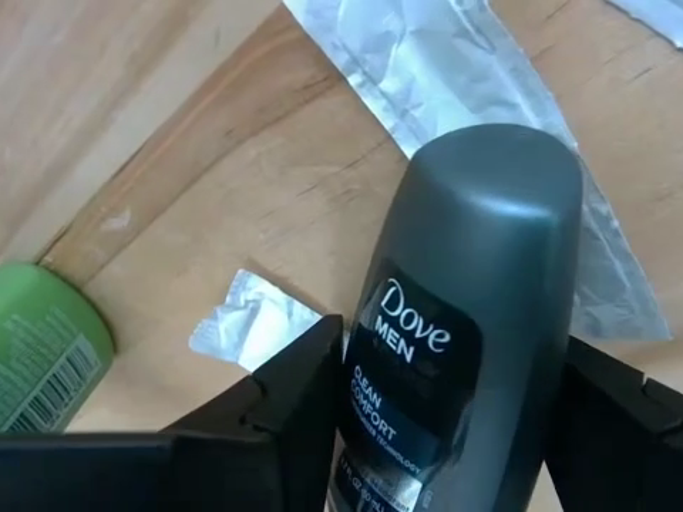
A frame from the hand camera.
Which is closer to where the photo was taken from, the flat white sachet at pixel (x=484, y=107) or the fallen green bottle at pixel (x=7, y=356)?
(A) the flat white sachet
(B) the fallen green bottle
A
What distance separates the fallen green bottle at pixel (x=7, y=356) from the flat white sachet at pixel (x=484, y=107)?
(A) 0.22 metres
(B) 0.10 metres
B
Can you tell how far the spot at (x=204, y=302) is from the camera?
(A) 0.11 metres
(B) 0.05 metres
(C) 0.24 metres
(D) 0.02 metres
A
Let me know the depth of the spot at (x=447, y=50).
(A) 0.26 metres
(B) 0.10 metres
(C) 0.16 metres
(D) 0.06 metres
D
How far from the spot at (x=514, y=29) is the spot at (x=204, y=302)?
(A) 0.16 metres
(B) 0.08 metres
B
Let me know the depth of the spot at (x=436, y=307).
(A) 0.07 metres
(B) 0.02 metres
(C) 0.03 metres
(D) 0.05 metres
A
